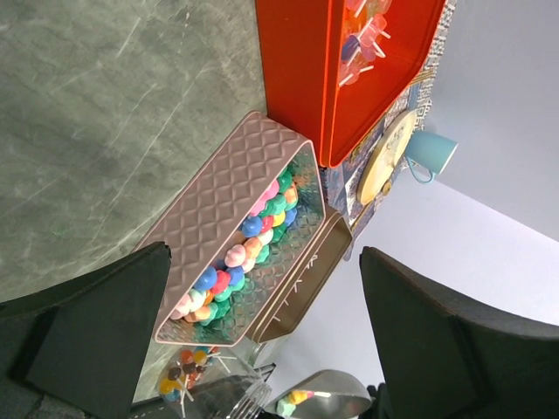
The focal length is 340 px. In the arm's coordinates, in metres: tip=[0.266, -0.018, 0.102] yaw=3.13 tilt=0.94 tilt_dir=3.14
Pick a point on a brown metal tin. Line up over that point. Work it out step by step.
Brown metal tin: pixel (198, 224)
Where the gripper would land: (125, 163)
Gap right in the image ≈ 0.017 m
Gap up in the image ≈ -0.051 m
Image right, in the arm's axes = (cos(yaw), sin(yaw)) = (cos(3.13), sin(3.13)) = (-1.000, 0.012)
Image up, in the arm's axes = (-sin(yaw), cos(yaw)) = (-0.012, -1.000)
Move = gap right · image right + gap up · image up = 0.017 · (-1.000, 0.012) + (-0.051) · (-0.012, -1.000) = (-0.016, 0.051) m
New position = tip + move = (0.266, -0.018) + (-0.016, 0.051) = (0.250, 0.033) m
Distance to move = √((-0.016)² + 0.051²) = 0.053 m
Lined up before the move (within 0.02 m)? 0.053 ≥ 0.02, so no
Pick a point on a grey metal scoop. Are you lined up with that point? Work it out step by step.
Grey metal scoop: pixel (348, 401)
Where the gripper would land: (125, 163)
Gap right in the image ≈ 0.067 m
Gap up in the image ≈ -0.368 m
Image right, in the arm's axes = (cos(yaw), sin(yaw)) = (cos(3.13), sin(3.13)) = (-1.000, 0.012)
Image up, in the arm's axes = (-sin(yaw), cos(yaw)) = (-0.012, -1.000)
Move = gap right · image right + gap up · image up = 0.067 · (-1.000, 0.012) + (-0.368) · (-0.012, -1.000) = (-0.063, 0.369) m
New position = tip + move = (0.266, -0.018) + (-0.063, 0.369) = (0.203, 0.351) m
Distance to move = √((-0.063)² + 0.369²) = 0.374 m
Lined up (within 0.02 m)? 0.374 ≥ 0.02, so no
